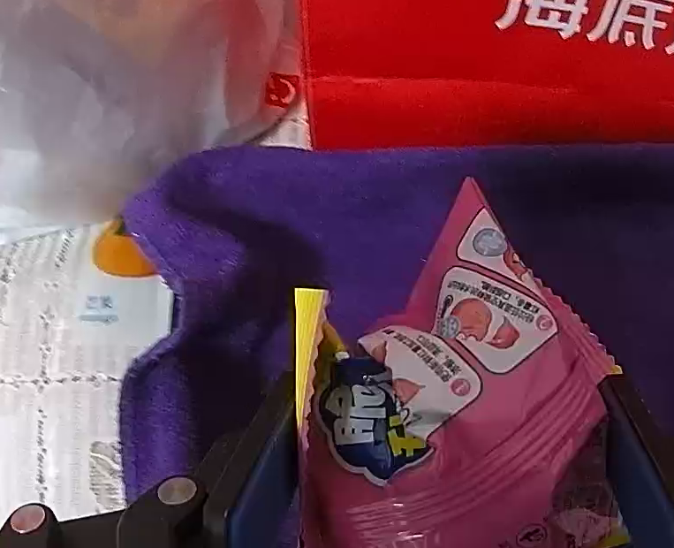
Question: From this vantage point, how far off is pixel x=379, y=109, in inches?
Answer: 7.8 inches.

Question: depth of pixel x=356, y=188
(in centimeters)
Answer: 19.0 centimeters.

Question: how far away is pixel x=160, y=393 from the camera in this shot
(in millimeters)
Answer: 147 millimeters.

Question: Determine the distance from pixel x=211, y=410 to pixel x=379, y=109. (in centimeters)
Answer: 12.2 centimeters.

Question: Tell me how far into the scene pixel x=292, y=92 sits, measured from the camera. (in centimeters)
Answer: 24.4 centimeters.

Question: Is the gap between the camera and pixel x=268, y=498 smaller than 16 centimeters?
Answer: Yes.

